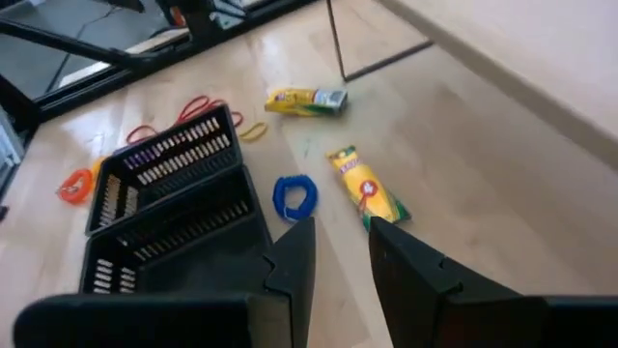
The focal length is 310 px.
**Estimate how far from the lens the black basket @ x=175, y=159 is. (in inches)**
14.6 inches

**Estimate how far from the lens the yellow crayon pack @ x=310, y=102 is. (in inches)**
14.2 inches

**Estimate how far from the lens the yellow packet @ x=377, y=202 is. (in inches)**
10.0 inches

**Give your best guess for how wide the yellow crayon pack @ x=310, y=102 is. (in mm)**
30 millimeters

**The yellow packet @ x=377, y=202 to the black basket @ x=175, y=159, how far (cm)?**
24.7 centimeters

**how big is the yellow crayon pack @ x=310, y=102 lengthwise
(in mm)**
95 millimeters

